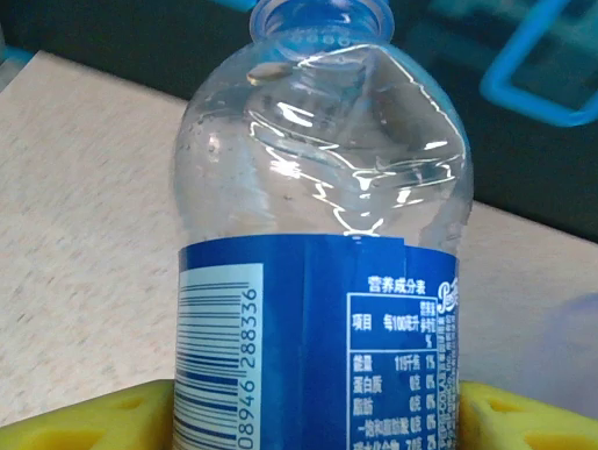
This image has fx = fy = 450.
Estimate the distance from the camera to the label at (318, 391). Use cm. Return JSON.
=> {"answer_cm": 6.2}
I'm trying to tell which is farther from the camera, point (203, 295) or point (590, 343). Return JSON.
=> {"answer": "point (590, 343)"}
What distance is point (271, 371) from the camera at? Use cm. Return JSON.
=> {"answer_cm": 6.4}
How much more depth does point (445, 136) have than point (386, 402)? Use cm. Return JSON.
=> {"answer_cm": 2.3}
